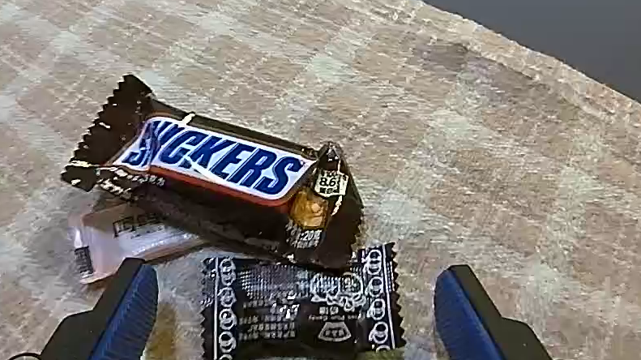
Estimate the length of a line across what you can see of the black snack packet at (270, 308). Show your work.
Actual size ≈ 5.1 cm
Opposite edges: (201, 314), (398, 299)
Size in pixels = √((398 - 201)² + (314 - 299)²) = 198 px
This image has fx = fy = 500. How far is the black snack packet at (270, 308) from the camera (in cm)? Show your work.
Distance = focal length · actual size / size in pixels = 500 · 5.1 / 198 = 12.9 cm
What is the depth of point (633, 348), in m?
0.113
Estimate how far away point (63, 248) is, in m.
0.140
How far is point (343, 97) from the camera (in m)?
0.170
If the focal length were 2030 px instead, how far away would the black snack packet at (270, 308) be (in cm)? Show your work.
Distance = focal length · actual size / size in pixels = 2030 · 5.1 / 198 = 52.3 cm
